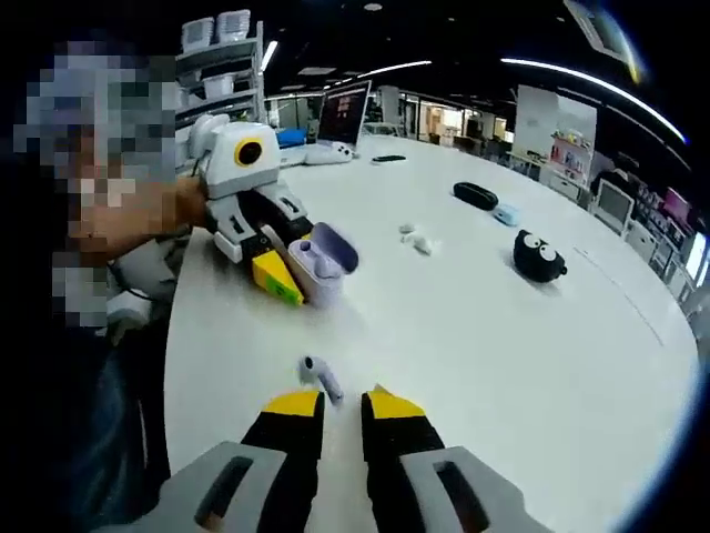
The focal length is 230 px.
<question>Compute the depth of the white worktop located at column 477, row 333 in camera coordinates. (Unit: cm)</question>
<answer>15.5 cm</answer>
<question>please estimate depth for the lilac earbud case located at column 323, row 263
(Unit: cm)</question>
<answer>16.2 cm</answer>
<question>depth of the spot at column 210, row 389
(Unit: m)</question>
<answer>0.124 m</answer>
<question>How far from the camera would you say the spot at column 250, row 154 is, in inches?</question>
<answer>6.8 in</answer>
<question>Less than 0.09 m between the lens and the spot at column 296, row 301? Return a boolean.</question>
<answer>false</answer>
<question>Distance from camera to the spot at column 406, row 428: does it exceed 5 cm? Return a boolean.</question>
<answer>true</answer>
